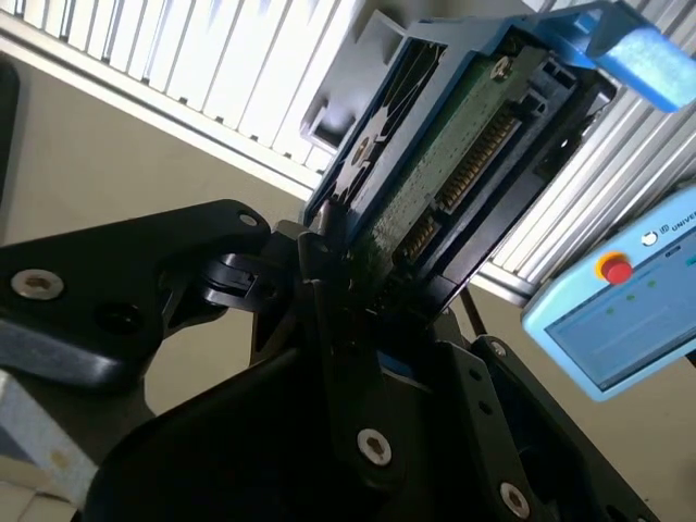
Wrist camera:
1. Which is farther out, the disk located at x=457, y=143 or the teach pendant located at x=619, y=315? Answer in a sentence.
Given the disk located at x=457, y=143 and the teach pendant located at x=619, y=315, the farther one from the lens is the teach pendant.
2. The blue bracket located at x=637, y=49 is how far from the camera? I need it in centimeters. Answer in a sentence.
Relative to the camera, the blue bracket located at x=637, y=49 sits at a depth of 7.6 cm.
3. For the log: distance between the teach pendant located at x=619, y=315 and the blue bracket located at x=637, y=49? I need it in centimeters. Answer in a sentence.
The teach pendant located at x=619, y=315 and the blue bracket located at x=637, y=49 sit about 55.5 cm from each other.
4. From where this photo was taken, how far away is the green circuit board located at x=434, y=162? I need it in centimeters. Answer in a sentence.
The camera is separated from the green circuit board located at x=434, y=162 by 11.3 cm.
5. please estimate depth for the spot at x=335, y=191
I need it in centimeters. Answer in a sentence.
The spot at x=335, y=191 lies at roughly 17.4 cm from the camera.
